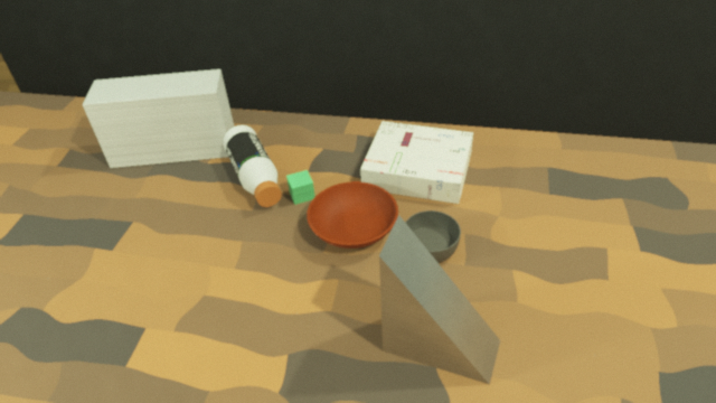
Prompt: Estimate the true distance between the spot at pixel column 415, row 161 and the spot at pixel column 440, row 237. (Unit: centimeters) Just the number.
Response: 11.0

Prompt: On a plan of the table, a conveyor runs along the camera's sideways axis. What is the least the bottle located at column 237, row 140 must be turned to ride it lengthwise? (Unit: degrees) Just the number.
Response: 65

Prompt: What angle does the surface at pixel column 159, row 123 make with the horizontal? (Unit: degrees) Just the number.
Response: 90

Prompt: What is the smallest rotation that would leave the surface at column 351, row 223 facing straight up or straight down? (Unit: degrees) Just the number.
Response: 0

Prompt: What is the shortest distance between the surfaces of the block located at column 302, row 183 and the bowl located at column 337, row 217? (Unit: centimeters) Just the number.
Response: 2.0

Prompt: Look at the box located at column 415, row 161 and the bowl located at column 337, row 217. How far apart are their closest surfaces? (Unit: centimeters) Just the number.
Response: 1.7

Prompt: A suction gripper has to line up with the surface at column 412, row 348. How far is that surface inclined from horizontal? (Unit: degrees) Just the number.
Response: 90

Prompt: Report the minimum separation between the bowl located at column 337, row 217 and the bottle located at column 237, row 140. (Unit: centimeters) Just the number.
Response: 4.4

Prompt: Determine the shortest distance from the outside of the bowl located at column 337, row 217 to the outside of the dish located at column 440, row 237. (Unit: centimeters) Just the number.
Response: 1.0

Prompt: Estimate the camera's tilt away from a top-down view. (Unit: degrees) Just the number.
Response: 48

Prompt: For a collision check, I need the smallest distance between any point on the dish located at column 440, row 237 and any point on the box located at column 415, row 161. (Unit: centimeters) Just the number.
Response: 4.7

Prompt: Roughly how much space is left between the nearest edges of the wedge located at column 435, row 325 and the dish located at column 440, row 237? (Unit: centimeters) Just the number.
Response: 6.3

